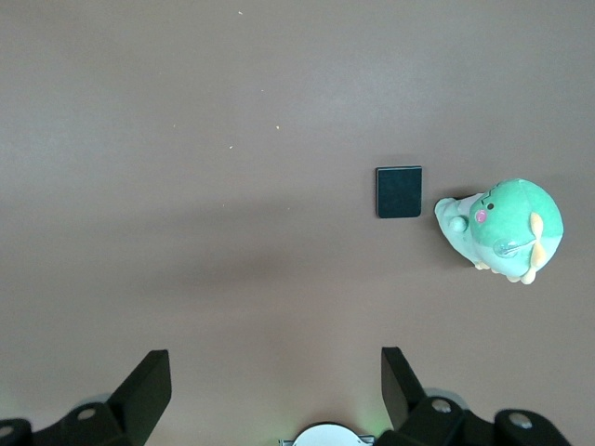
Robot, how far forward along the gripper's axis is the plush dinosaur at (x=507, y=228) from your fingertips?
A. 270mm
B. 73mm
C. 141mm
A
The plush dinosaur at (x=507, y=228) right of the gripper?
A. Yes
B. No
A
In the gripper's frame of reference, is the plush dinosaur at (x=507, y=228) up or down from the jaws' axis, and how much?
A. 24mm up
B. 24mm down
A
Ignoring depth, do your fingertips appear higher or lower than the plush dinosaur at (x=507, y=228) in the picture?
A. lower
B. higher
A
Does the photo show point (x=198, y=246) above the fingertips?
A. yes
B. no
A
